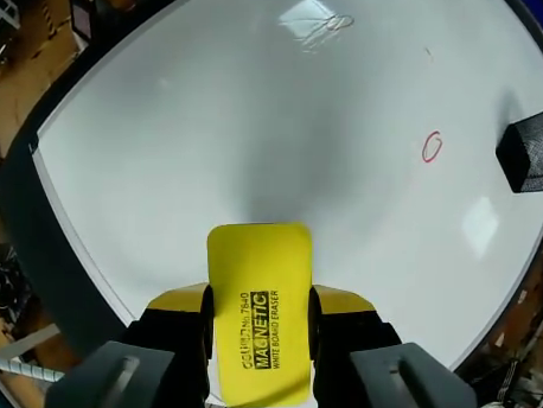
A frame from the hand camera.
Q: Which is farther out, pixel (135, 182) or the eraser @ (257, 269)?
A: That would be pixel (135, 182).
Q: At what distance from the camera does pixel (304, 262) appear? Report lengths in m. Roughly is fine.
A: I'd say 0.10 m.
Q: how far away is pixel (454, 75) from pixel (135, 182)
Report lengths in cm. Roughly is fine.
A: approx 37 cm
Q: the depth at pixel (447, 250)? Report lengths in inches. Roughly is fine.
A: Pixel (447, 250) sits about 8 in away.
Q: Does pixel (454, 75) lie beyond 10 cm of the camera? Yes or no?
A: Yes.
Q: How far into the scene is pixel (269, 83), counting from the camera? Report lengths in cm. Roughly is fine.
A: It's about 21 cm away.
